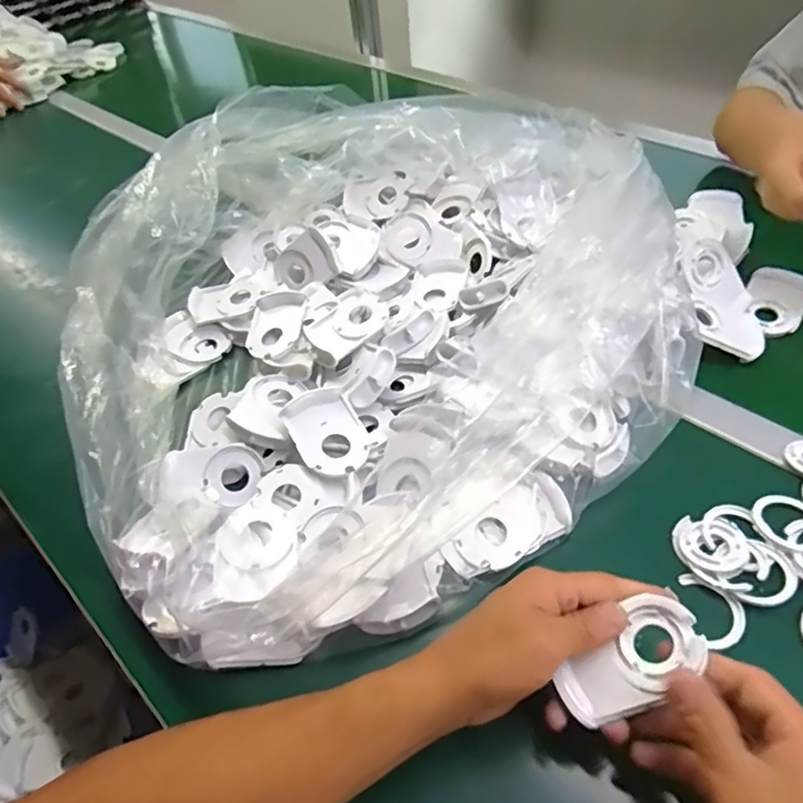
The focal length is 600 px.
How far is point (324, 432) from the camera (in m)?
0.488
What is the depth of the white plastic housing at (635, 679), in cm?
34.0
